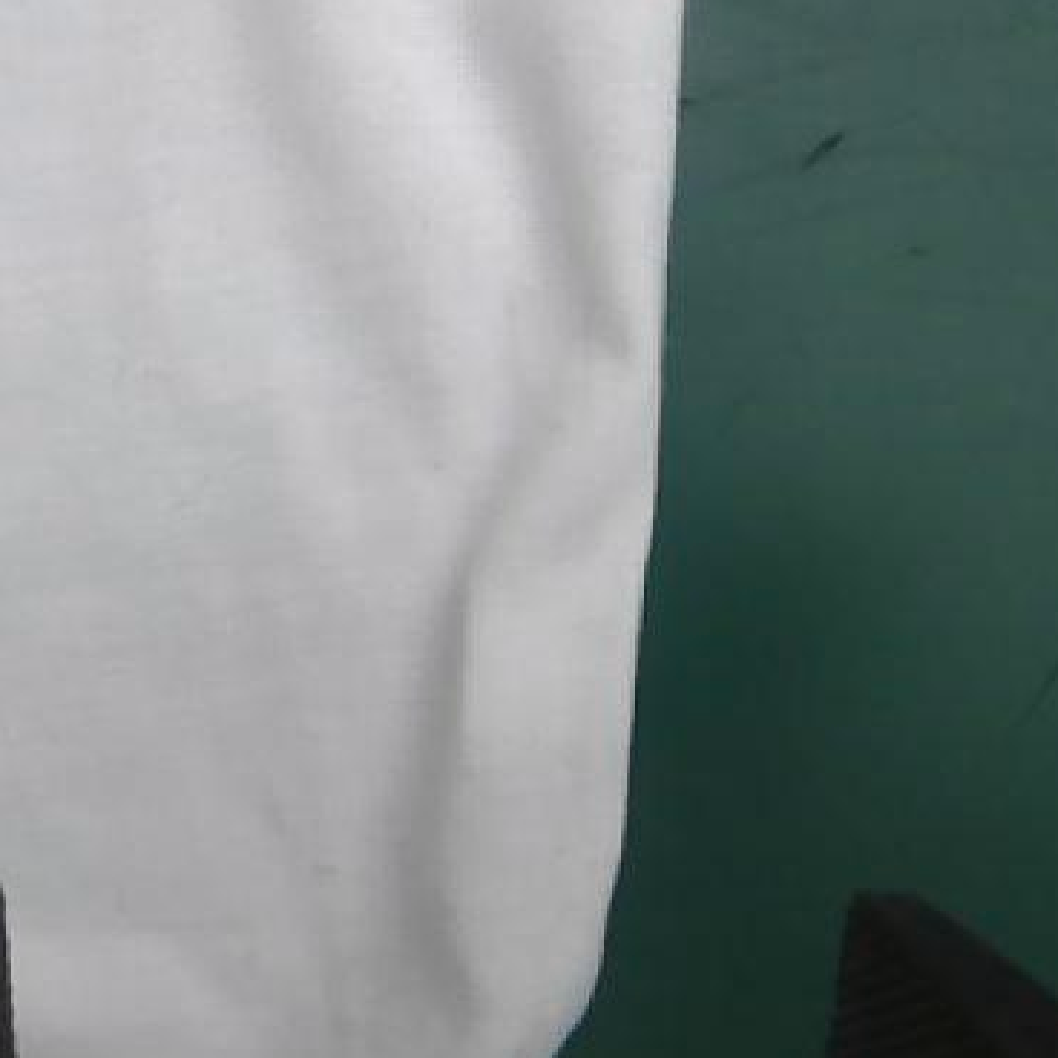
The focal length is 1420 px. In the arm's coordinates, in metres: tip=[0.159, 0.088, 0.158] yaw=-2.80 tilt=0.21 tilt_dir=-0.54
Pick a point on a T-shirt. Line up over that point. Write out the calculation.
T-shirt: at (76, 424)
Going straight down, the gripper lands at: (490, 742)
Error right in the image ≈ -0.059 m
Error up in the image ≈ 0.041 m
Image right, in the arm's axes = (cos(yaw), sin(yaw)) = (cos(-2.80), sin(-2.80)) = (-0.942, -0.335)
Image up, in the arm's axes = (-sin(yaw), cos(yaw)) = (0.335, -0.942)
Move = error right × image right + error up × image up = -0.059 × (-0.942, -0.335) + 0.041 × (0.335, -0.942) = (0.069, -0.019) m
Target = tip + move = (0.159, 0.088) + (0.069, -0.019) = (0.228, 0.069) m
Distance to move = √(0.069² + (-0.019)²) = 0.072 m
Lined up before the move (within 0.02 m)? 0.072 ≥ 0.02, so no
